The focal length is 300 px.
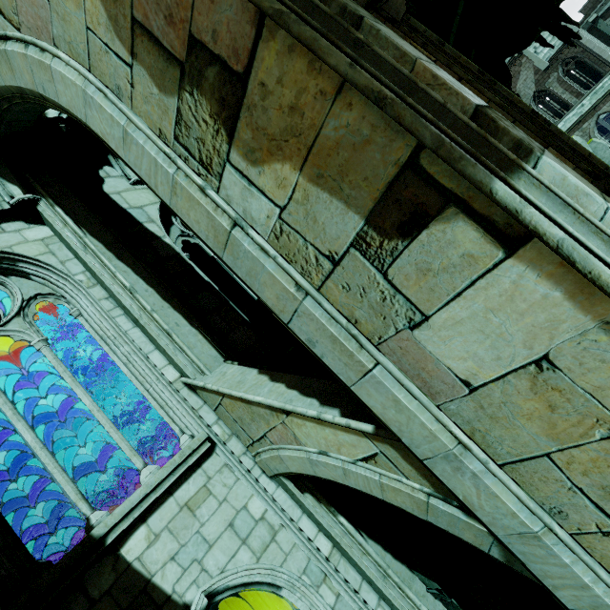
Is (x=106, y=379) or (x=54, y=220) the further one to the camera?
(x=106, y=379)

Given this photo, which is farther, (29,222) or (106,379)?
(106,379)

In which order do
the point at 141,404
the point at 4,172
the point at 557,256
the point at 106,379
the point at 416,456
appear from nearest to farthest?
the point at 557,256 < the point at 416,456 < the point at 4,172 < the point at 106,379 < the point at 141,404

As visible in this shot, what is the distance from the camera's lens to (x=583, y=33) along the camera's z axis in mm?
30578

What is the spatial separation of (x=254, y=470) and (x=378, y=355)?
3953 millimetres

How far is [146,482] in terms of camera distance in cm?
451

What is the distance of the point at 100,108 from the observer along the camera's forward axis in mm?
3215

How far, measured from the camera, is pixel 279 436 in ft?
14.7

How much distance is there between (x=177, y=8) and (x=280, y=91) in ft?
3.55

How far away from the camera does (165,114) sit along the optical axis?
2.82m

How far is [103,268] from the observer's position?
5.90 metres

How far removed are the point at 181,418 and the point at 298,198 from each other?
15.5ft

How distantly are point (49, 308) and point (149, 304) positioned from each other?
7156 mm

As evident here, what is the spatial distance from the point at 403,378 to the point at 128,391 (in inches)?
413

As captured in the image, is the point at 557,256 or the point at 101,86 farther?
the point at 101,86

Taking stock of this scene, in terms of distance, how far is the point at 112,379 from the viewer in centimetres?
931

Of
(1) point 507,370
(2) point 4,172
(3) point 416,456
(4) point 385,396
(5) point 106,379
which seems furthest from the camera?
(5) point 106,379

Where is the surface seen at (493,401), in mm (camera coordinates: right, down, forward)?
(1368, 703, 2217)

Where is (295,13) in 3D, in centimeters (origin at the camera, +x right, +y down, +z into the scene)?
(-5, -176, 184)

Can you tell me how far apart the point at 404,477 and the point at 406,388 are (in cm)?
137

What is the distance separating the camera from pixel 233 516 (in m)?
4.91

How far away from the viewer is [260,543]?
4.86 metres

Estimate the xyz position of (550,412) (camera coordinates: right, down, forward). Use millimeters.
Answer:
(1620, 708, 2014)
